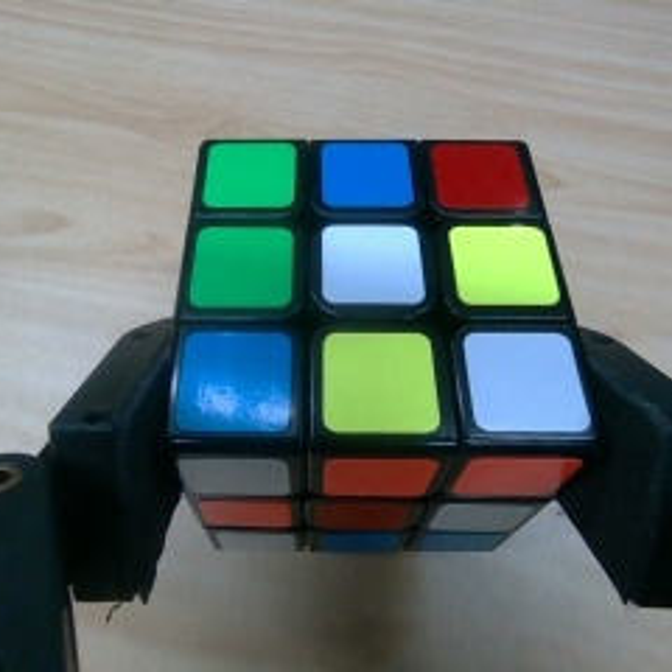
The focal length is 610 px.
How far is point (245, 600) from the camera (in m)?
0.142
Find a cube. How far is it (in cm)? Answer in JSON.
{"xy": [382, 424], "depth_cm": 7.3}
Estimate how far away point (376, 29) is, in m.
0.269
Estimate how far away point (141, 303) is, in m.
0.188
